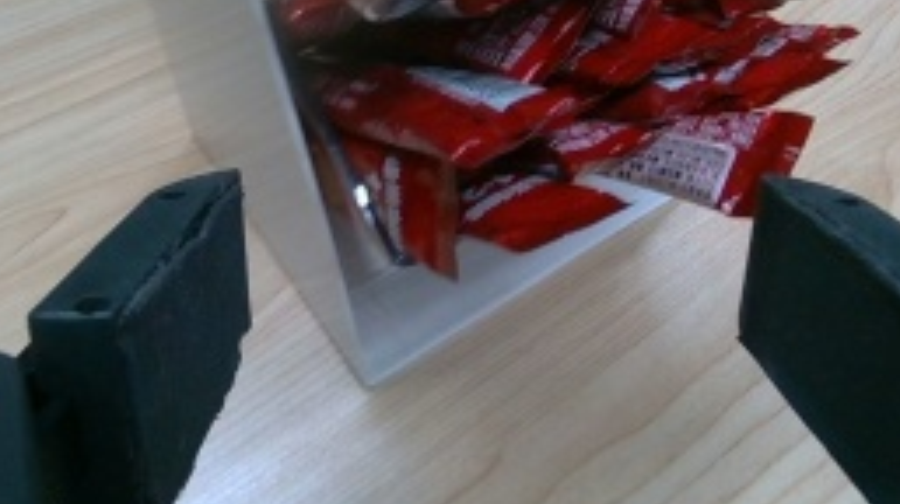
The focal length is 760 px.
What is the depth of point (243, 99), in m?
0.193
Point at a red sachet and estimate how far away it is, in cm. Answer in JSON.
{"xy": [520, 208], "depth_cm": 14.8}
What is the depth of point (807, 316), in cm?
8.8
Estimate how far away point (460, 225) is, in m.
0.151
